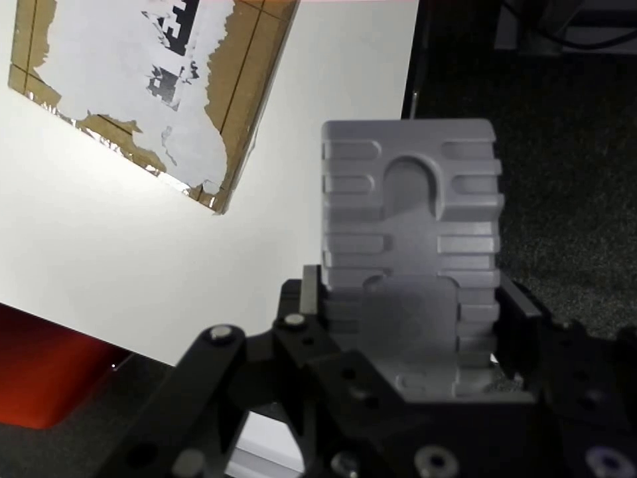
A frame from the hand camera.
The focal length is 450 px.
Q: How far is the surface at x=434, y=239 from me, looking through this camera?
A: 6 in
B: 12 in
A: A
Q: Please estimate how far the surface at x=568, y=417 lies from the surface at x=434, y=239.
A: 3 in
B: 5 in
A: A
Q: Find the depth of the surface at x=506, y=228.
A: 88 in
B: 20 in
C: 42 in
A: C
Q: Does the surface at x=345, y=113 sit beyond the 20 in mark from the camera?
A: Yes
B: No
A: B
Q: Let me know the depth of the surface at x=338, y=295.
A: 6 in
B: 3 in
A: A
